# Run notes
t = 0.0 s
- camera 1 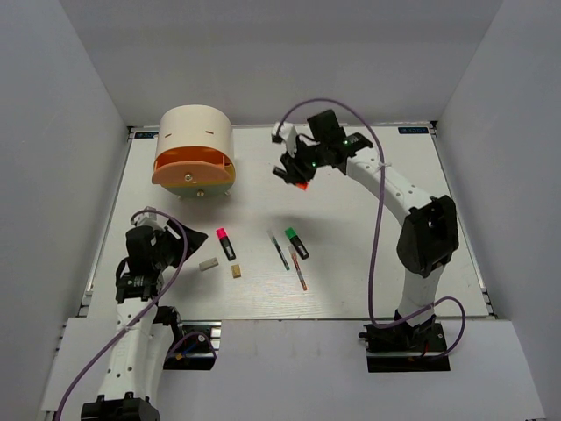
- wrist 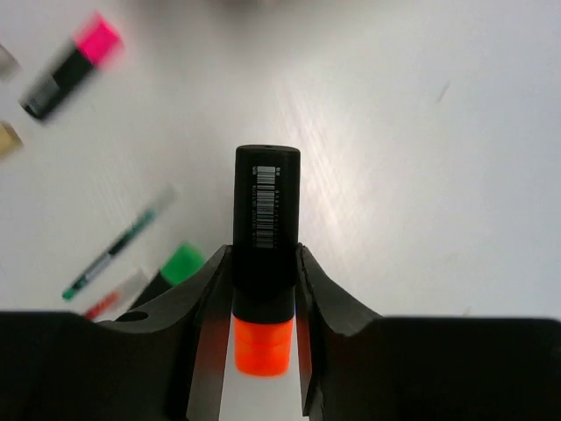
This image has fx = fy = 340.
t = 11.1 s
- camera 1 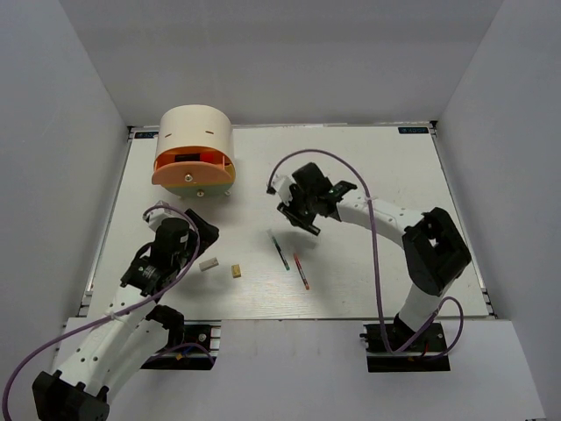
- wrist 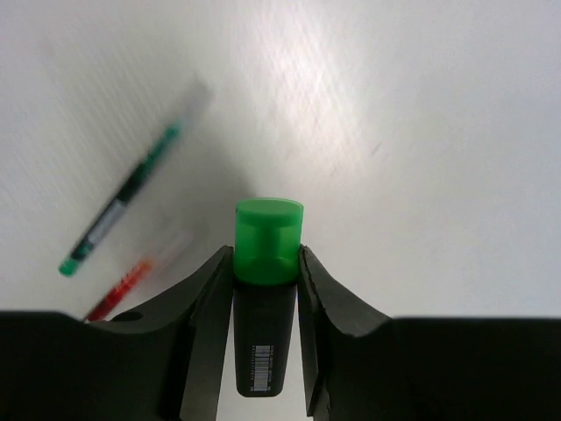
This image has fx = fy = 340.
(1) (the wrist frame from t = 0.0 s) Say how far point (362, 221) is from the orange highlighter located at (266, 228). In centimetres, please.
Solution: 20.3cm
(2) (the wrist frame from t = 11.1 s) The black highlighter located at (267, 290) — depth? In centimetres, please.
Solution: 13.8cm
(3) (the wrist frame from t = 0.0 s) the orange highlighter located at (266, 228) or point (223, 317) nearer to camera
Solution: point (223, 317)
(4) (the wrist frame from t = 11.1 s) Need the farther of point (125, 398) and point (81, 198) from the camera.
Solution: point (81, 198)
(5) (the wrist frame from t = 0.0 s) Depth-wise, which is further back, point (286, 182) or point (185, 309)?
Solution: point (286, 182)
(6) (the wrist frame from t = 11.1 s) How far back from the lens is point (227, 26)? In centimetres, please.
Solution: 17.5cm
